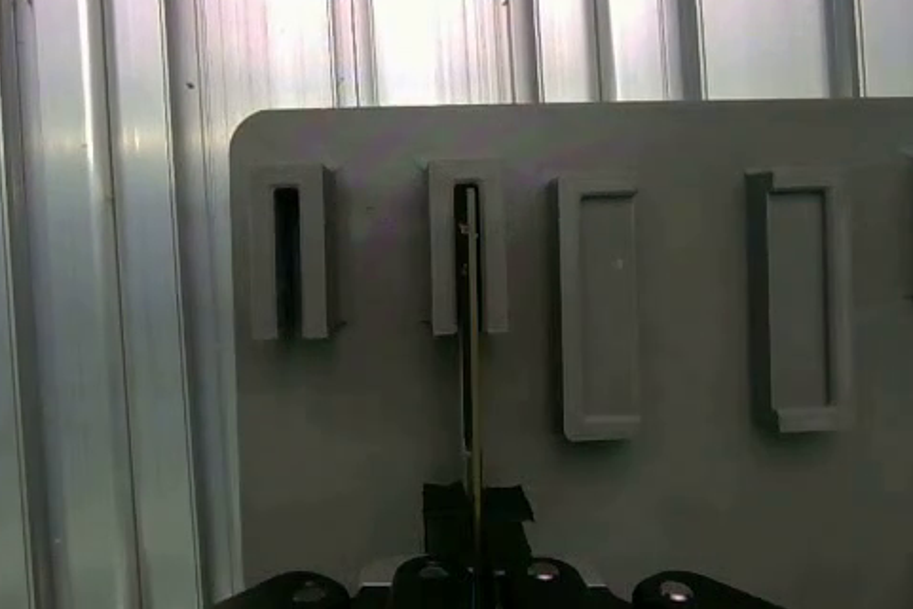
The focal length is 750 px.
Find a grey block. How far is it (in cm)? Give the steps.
Pixel: (800, 260)
Opposite edges: (797, 169), (802, 431)
Apparent span = sqrt((802 - 797)**2 + (431 - 169)**2) = 262 px
True span ~ 5.8 cm
Depth = focal length * true span / apparent span = 750 * 5.8 / 262 = 16.6 cm
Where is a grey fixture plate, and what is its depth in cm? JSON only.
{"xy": [813, 511], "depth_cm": 17.5}
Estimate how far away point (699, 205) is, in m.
0.17
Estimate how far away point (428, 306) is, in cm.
17.3
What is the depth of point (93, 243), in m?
0.18
